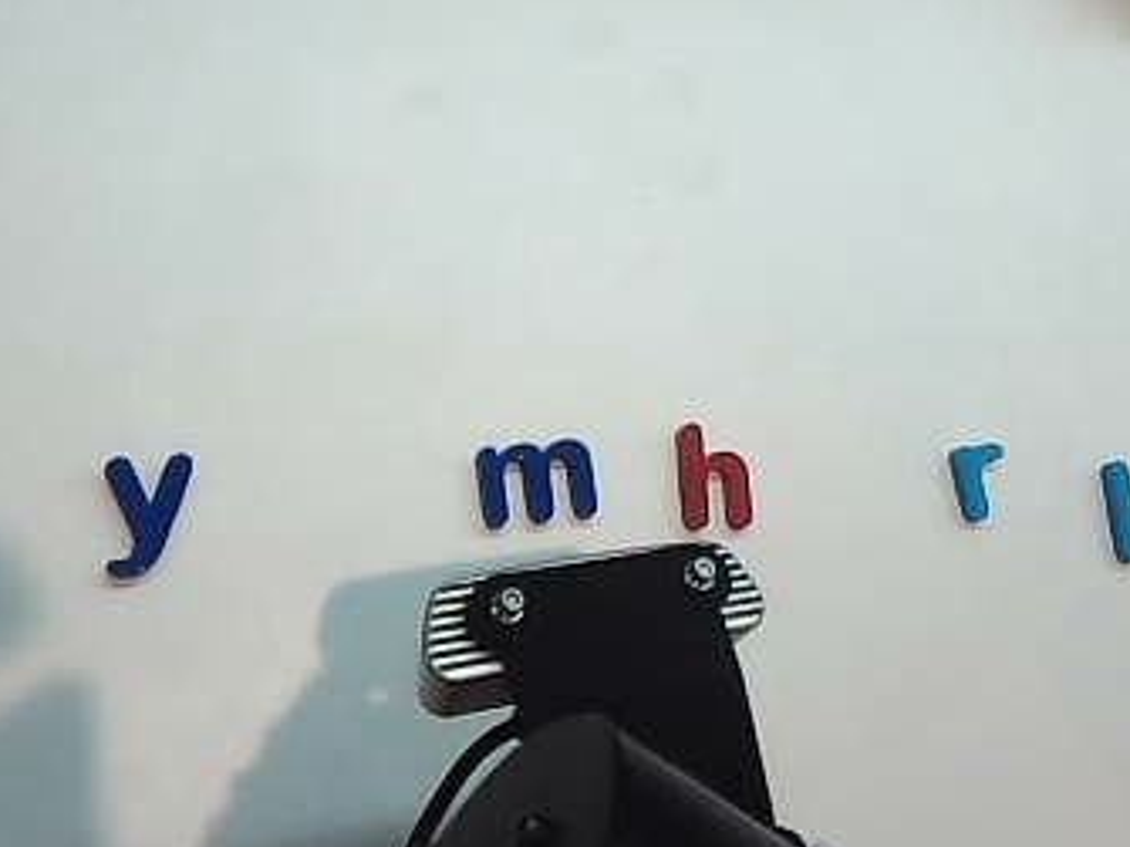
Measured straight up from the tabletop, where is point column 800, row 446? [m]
0.000
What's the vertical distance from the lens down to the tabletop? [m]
0.429
